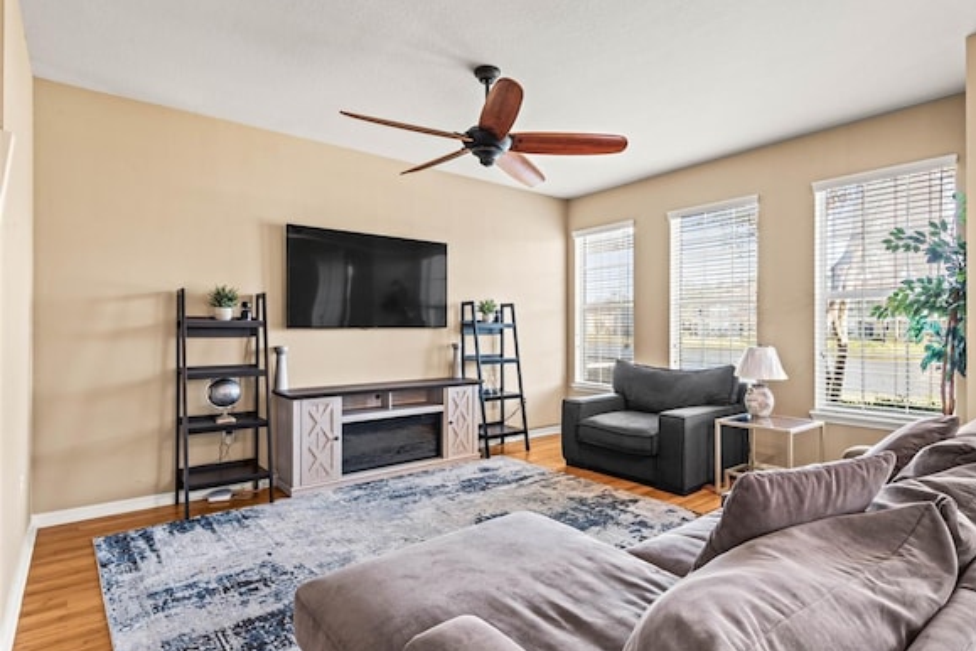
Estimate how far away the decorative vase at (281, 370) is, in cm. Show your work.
Edge pixels: (280, 345), (281, 390)
True span: about 35.2 cm
Span in the image = sqrt((281 - 280)^2 + (390 - 345)^2) = 45 px
Focal length: about 550 px
Depth = focal length * true span / span in the image = 550 * 35.2 / 45 = 430.2 cm
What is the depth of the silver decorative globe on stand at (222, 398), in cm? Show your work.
Edge pixels: (225, 377), (224, 424)
True span: about 32.2 cm
Span in the image = sqrt((225 - 224)^2 + (424 - 377)^2) = 47 px
Depth = focal length * true span / span in the image = 550 * 32.2 / 47 = 376.8 cm
